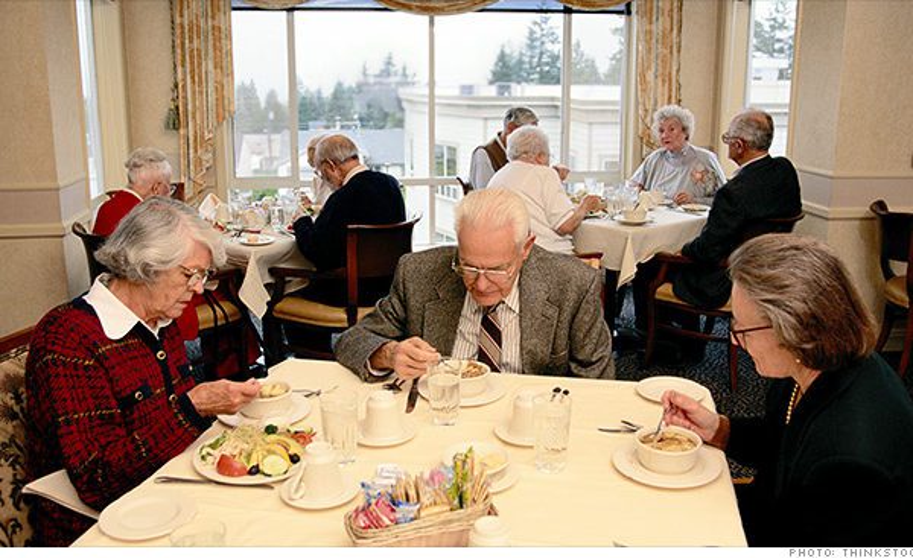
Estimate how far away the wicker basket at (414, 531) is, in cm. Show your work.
Opposite edges: (344, 521), (497, 513)
True size parallel to the image plane ≈ 23.8 cm
Size in the image = √((497 - 344)² + (521 - 513)²) = 153 px
Focal length ≈ 860 px
Depth = focal length × true size / size in the image = 860 × 23.8 / 153 = 133.8 cm
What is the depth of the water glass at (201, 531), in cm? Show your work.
Opposite edges: (170, 535), (226, 535)
True size parallel to the image plane ≈ 8.9 cm
Size in the image = 226 - 170 = 56 px
Depth = focal length × true size / size in the image = 860 × 8.9 / 56 = 136.7 cm
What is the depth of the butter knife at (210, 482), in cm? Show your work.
Opposite edges: (155, 479), (273, 485)
True size parallel to the image plane ≈ 23.4 cm
Size in the image = √((273 - 155)² + (485 - 479)²) = 118 px
Depth = focal length × true size / size in the image = 860 × 23.4 / 118 = 170.5 cm
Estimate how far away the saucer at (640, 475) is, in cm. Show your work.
Opposite edges: (611, 465), (726, 466)
True size parallel to the image plane ≈ 23.0 cm
Size in the image = √((726 - 611)² + (466 - 465)²) = 115 px
Depth = focal length × true size / size in the image = 860 × 23.0 / 115 = 172.0 cm
